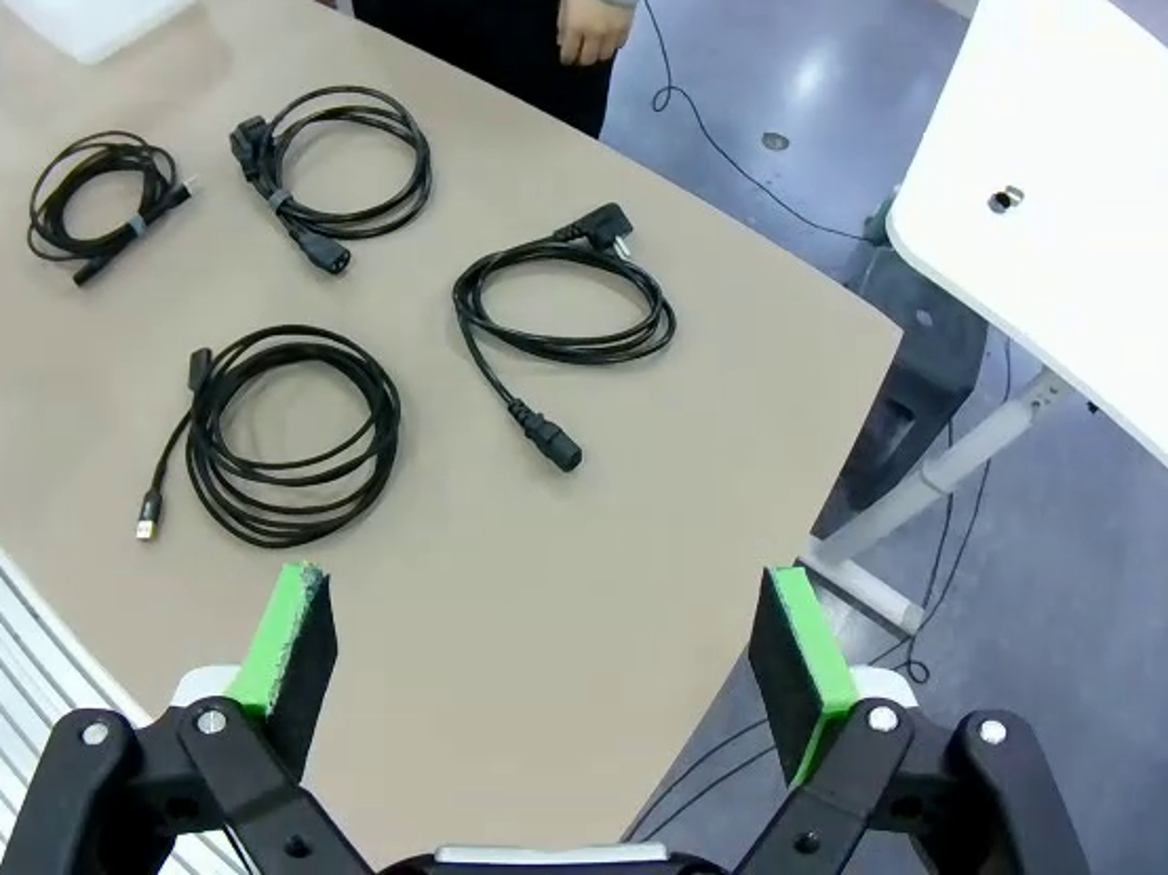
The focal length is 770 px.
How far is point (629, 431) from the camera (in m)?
0.545
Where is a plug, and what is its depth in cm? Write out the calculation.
Pixel: (544, 433)
Endpoints: (509, 404), (577, 465)
Span in pixels = sqrt((577 - 509)**2 + (465 - 404)**2) = 91 px
Real span ~ 6.3 cm
Depth = focal length * real span / span in pixels = 770 * 6.3 / 91 = 53.3 cm
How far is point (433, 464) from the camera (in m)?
0.522
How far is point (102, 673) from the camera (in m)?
0.431
